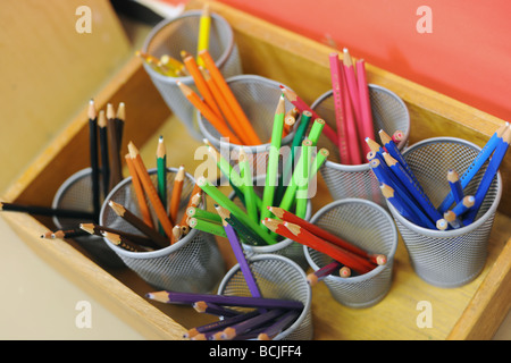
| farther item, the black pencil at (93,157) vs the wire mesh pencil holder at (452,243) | The black pencil. |
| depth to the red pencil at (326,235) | 88.6 centimeters. |
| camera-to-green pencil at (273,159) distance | 89.2 centimeters. |
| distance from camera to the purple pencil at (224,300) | 86.3 centimeters. |
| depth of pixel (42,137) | 117.2 centimeters. |
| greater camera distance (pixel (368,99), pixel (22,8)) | Pixel (22,8). |
